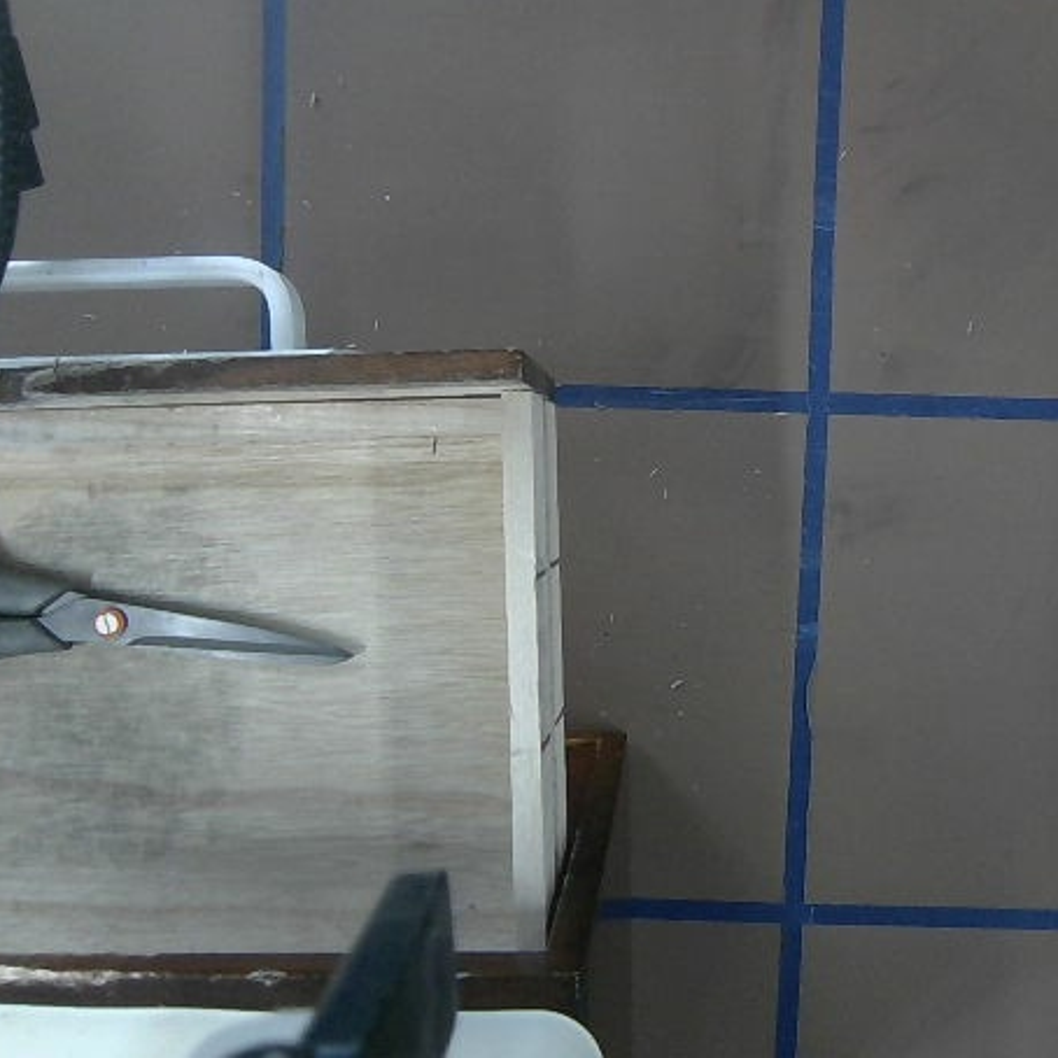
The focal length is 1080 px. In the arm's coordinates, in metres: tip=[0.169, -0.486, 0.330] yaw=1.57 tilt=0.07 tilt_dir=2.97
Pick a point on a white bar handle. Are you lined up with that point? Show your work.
White bar handle: pixel (73, 276)
Going straight down, the gripper lands at: (716, 607)
Error right in the image ≈ -0.199 m
Error up in the image ≈ 0.128 m
Image right, in the arm's axes = (cos(yaw), sin(yaw)) = (cos(1.57), sin(1.57)) = (0.001, 1.000)
Image up, in the arm's axes = (-sin(yaw), cos(yaw)) = (-1.000, 0.001)
Move = error right · image right + error up · image up = -0.199 · (0.001, 1.000) + 0.128 · (-1.000, 0.001) = (-0.128, -0.199) m
Target = tip + move = (0.169, -0.486) + (-0.128, -0.199) = (0.041, -0.685) m
Distance to move = √((-0.128)² + (-0.199)²) = 0.237 m
Lined up (within 0.02 m)? 0.237 ≥ 0.02, so no
